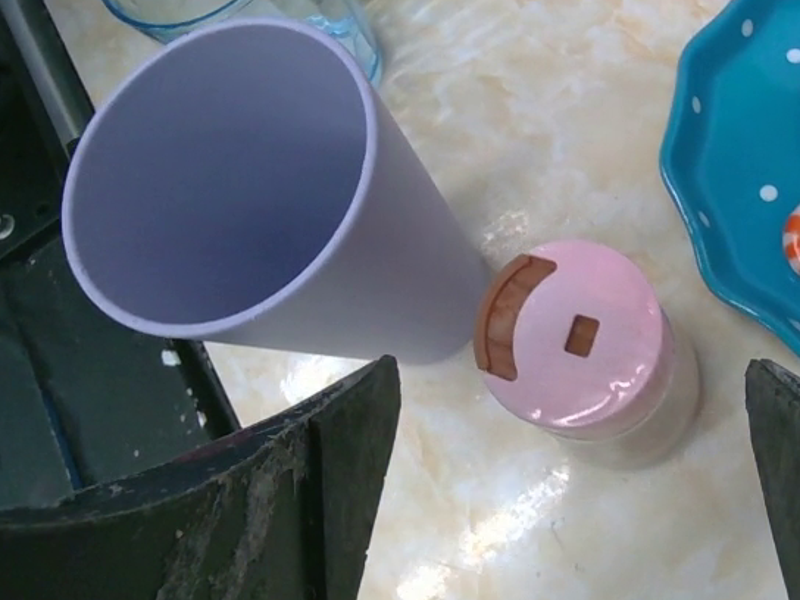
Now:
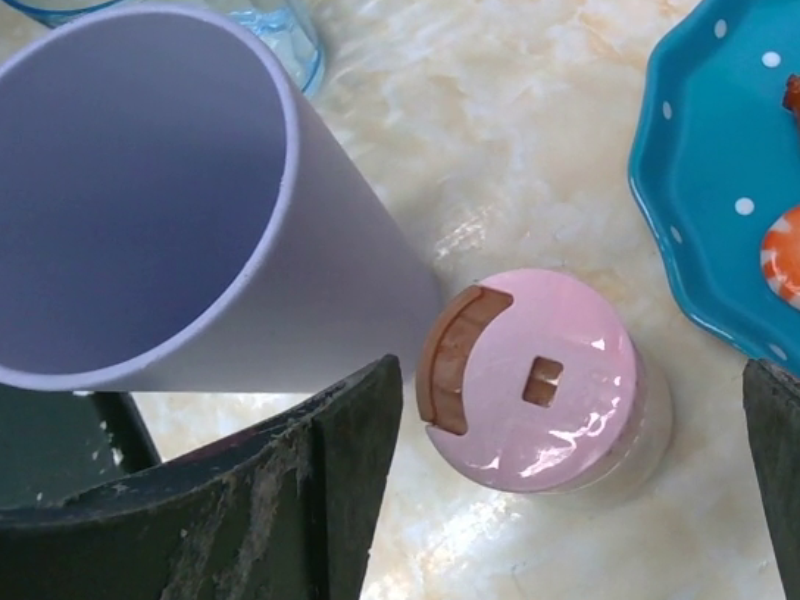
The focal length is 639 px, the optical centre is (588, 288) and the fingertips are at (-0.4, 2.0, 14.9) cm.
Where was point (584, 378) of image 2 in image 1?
[618, 333]
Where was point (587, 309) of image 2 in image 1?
[621, 274]
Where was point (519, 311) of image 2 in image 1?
[562, 276]
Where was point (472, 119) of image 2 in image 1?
[516, 116]
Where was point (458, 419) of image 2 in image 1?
[509, 368]
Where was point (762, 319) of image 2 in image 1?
[784, 297]
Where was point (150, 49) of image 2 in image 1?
[249, 56]
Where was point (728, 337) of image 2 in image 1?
[753, 313]
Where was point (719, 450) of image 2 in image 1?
[744, 418]
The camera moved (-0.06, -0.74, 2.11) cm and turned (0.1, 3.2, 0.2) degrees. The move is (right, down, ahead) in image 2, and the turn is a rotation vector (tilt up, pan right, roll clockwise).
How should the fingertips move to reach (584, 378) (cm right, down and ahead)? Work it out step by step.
Match in image 1: (618, 333)
Lens distortion: small
Without the rotation = (618, 333) rotated by (-0.1, -3.2, -0.2) degrees = (582, 334)
Disparity in y = 334 - 378 = -44 px
Pixels from centre = 334 - 288 = 46 px
Depth = (focal length * move down - pixels from centre * move ahead) / disparity = (639 * (-0.74) - 46 * 2.11) / (-44) = (-472.86 - 97.06) / (-44) = -569.92 / (-44) = 13.0 cm
Right of the camera = (x - centre x) * depth / focal length = (584 - 588) * 13.0 / 639 = -0.1 cm
Down from the camera = (y - centre y) * depth / focal length = (378 - 288) * 13.0 / 639 = 1.8 cm
Offset = (right, down, depth) - fingertips = (-0.1, 1.8, 13.0) - (-0.4, 2.0, 14.9) = (0.3, -0.2, -1.9) cm
Between the fingers? maybe
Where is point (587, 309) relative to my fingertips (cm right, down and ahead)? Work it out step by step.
Match in image 1: (621, 274)
Lens distortion: small
Without the rotation = (621, 274) rotated by (-0.1, -3.2, -0.2) degrees = (585, 275)
Disparity in y = 275 - 309 = -34 px
Pixels from centre = 275 - 288 = -13 px
Depth = (focal length * move down - pixels from centre * move ahead) / disparity = (639 * (-0.74) - (-13) * 2.11) / (-34) = (-472.86 - (-27.43)) / (-34) = -445.43 / (-34) = 13.1 cm
Right of the camera = (x - centre x) * depth / focal length = (587 - 588) * 13.1 / 639 = 0.0 cm
Down from the camera = (y - centre y) * depth / focal length = (309 - 288) * 13.1 / 639 = 0.4 cm
Offset = (right, down, depth) - fingertips = (0.0, 0.4, 13.1) - (-0.4, 2.0, 14.9) = (0.4, -1.6, -1.8) cm
Between the fingers? no
